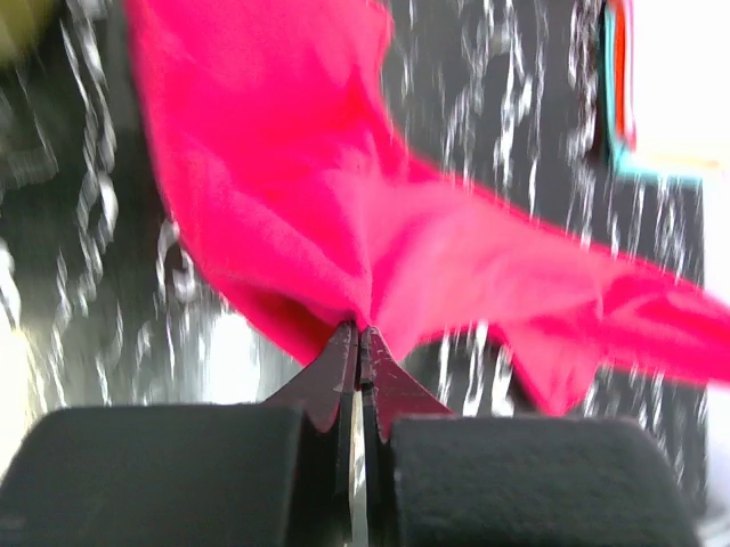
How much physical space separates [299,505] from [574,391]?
512mm

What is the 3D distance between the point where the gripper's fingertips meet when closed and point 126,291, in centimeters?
23.0

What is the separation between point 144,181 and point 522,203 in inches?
14.49

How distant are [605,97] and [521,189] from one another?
0.639 ft

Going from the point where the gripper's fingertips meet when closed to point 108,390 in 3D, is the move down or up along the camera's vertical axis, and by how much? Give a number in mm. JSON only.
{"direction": "down", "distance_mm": 58}

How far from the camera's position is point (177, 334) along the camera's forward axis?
0.323 metres

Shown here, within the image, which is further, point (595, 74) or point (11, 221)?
point (595, 74)

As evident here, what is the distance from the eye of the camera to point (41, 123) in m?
0.288

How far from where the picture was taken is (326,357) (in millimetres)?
110

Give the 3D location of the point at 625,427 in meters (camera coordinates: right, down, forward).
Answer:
(0.020, 0.012, 0.034)

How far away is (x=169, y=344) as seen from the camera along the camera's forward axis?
1.052ft

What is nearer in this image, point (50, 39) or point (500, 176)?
point (50, 39)

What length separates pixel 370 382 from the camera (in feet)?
0.312

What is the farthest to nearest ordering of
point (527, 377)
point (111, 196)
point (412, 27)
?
1. point (527, 377)
2. point (412, 27)
3. point (111, 196)

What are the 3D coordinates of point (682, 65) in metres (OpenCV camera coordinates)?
(0.395, -0.265, 0.550)

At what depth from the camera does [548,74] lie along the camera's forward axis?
50.3cm

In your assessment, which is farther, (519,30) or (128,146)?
(519,30)

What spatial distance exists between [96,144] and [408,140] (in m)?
0.254

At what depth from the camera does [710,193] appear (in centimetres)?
65.5

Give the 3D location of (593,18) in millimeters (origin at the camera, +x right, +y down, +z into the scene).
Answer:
(280, -319, 541)

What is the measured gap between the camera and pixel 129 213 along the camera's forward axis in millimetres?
310

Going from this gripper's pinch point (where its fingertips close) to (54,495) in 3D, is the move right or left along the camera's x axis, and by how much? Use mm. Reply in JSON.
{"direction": "left", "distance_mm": 20}

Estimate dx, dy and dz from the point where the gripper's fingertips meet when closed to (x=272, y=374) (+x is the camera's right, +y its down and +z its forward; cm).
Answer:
(-7.4, 5.8, 20.5)

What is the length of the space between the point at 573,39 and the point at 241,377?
0.530 m

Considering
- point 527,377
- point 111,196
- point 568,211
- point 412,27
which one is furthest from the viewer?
point 568,211

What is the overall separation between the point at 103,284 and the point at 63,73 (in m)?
0.143

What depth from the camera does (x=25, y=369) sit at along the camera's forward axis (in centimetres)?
28.2
